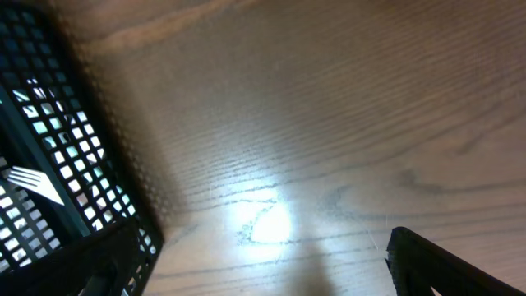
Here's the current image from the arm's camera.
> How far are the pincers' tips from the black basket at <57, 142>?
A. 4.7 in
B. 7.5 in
B
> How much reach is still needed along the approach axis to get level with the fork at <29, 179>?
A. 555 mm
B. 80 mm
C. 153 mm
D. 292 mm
C
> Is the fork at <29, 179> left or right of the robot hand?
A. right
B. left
B
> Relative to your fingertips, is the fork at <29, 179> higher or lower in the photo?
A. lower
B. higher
B
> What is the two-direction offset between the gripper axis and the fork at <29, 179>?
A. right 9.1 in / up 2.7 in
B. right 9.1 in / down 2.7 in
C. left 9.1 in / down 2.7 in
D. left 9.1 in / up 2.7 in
C
